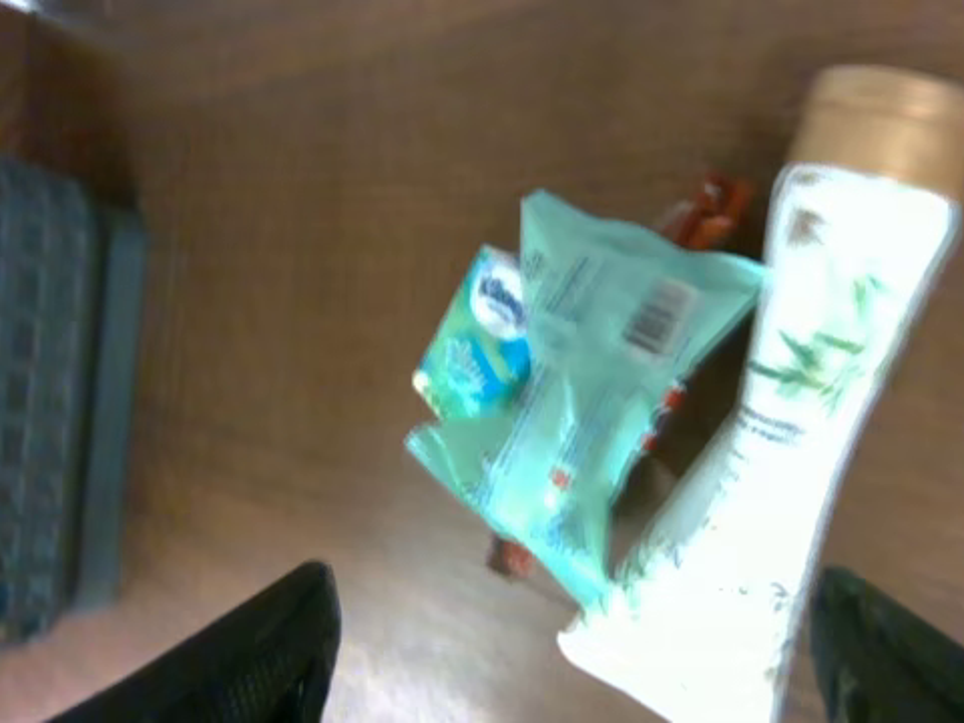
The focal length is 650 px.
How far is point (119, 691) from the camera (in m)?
0.059
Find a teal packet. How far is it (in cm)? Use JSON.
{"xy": [637, 302], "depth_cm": 19.7}
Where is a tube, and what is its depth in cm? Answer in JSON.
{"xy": [685, 635], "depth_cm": 20.4}
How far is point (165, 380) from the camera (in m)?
0.485
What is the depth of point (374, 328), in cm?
35.4
